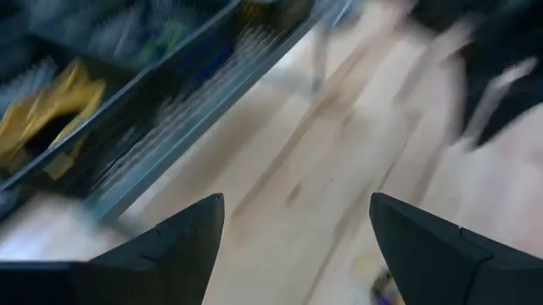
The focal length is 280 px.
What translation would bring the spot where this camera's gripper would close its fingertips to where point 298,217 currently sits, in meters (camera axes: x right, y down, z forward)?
(0.017, 0.050, 0.199)

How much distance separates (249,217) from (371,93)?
0.248 meters

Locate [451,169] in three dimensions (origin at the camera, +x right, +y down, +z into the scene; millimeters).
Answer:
(212, 16, 325)

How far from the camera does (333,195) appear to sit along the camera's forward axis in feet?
1.046

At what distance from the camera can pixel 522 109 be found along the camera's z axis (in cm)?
20.2

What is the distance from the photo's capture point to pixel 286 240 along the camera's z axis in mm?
295

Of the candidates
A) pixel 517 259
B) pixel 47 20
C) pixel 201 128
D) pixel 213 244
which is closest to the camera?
pixel 517 259

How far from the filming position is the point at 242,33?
0.786 feet

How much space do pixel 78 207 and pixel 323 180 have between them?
0.241m

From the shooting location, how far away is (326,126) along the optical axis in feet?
1.222

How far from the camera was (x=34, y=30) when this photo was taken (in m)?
0.240

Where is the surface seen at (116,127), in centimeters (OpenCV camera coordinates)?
(-10.4, -1.8, 18.0)

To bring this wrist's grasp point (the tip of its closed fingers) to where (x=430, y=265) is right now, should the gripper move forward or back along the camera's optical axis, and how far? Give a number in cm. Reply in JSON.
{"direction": "back", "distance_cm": 3.6}

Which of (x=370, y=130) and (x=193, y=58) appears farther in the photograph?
(x=370, y=130)

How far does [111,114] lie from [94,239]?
211mm

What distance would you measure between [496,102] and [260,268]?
25.4 cm

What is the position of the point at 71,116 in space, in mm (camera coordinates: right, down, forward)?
(-157, -30, 211)

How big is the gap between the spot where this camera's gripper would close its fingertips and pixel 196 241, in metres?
0.045

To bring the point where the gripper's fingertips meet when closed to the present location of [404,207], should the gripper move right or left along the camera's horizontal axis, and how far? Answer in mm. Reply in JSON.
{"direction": "right", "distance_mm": 33}

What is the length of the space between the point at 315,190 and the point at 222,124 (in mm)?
161

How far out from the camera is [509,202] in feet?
0.979

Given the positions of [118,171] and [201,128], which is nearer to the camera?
[118,171]

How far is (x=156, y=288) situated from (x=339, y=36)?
1.632 feet

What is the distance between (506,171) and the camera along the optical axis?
31.8 cm

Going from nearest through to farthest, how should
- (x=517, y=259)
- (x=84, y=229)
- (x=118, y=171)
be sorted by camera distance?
(x=517, y=259)
(x=118, y=171)
(x=84, y=229)

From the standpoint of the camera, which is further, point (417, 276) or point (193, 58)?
point (193, 58)

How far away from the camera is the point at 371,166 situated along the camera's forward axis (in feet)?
1.099
